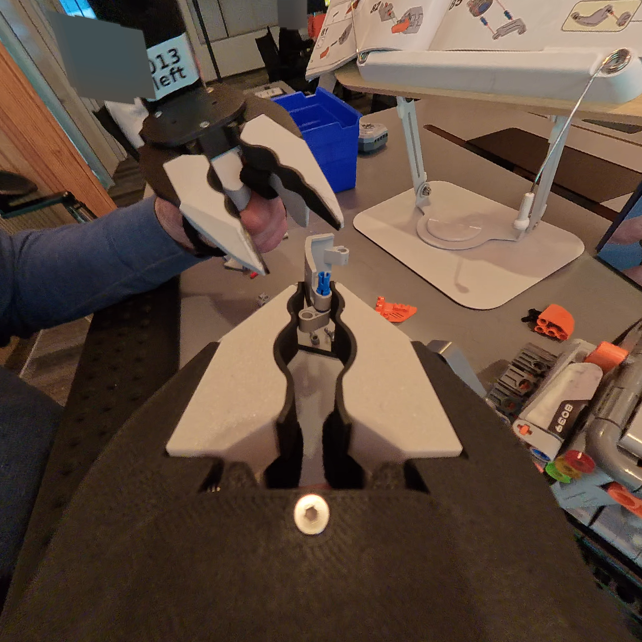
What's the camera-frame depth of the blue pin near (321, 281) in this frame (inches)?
4.9 in
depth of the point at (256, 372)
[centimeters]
8.2 cm
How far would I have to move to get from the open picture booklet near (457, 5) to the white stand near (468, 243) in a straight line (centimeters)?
20.2 cm
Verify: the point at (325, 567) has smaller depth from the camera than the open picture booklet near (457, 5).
Yes
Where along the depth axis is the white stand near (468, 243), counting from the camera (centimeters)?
33.6 cm
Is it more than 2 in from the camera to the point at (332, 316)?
Yes
